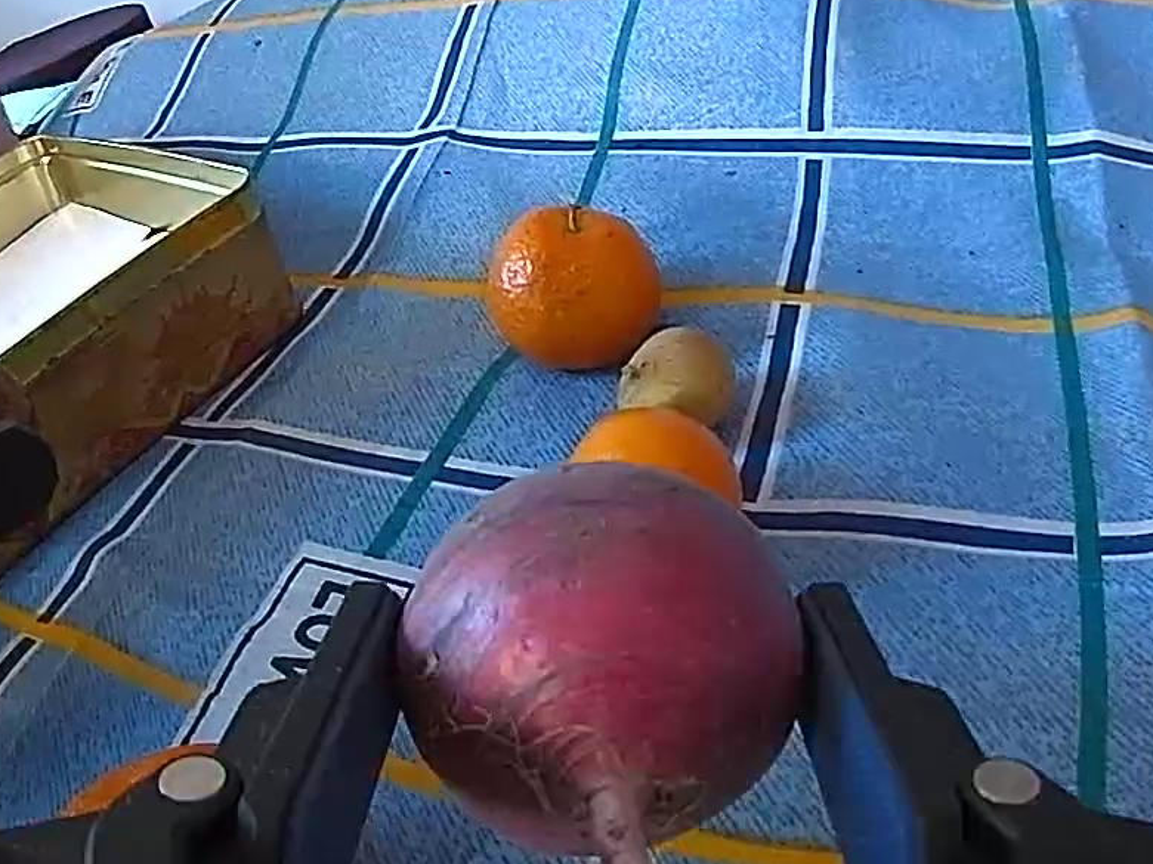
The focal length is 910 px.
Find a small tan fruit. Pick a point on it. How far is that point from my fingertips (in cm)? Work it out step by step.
Where the fingertips would meet: at (599, 618), depth ≈ 12.9 cm
Small tan fruit: at (683, 368), depth ≈ 21.1 cm
Forward = object depth - fingertip depth = 21.1 - 12.9 = 8.2 cm
Right of the fingertips ≈ 2.0 cm
Down from the fingertips ≈ -3.7 cm
Distance = √(forward² + right² + down²) = √(8.2² + 2.0² + (-3.7)²) = 9.2 cm
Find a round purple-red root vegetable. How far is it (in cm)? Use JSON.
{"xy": [600, 634], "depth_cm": 9.4}
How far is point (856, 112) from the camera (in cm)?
29.5
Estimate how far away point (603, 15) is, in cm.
34.6
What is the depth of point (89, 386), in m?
0.224
